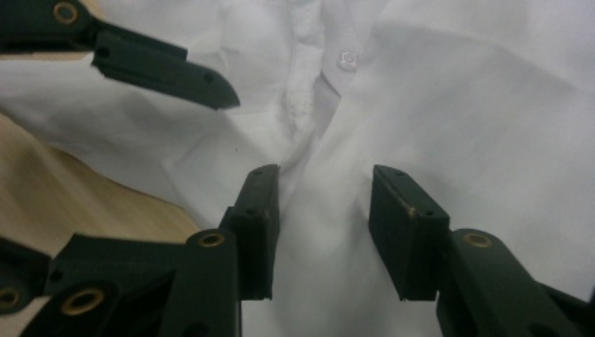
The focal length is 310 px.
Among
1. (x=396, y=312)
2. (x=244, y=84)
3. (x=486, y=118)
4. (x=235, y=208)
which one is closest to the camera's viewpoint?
(x=235, y=208)

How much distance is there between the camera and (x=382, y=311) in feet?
0.32

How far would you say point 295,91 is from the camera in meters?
0.14

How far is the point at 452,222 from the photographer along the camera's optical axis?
0.349 feet

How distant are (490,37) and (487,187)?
0.210 feet

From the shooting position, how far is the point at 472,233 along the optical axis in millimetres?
70

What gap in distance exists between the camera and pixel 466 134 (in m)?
0.11

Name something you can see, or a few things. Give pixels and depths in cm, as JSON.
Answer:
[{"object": "button", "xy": [345, 59], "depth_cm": 14.0}]

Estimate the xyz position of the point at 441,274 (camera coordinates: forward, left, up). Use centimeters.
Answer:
(7.2, -3.4, -2.5)

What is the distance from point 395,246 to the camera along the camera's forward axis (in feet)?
0.27

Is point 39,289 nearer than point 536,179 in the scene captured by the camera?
Yes

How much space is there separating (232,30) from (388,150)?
0.341ft

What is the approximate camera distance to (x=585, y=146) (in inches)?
4.02

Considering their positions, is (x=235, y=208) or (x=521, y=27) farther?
(x=521, y=27)

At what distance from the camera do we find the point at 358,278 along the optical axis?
102 mm

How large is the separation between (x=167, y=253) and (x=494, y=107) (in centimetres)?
13.0

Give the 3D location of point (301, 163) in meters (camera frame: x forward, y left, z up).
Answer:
(0.126, -0.002, 0.002)
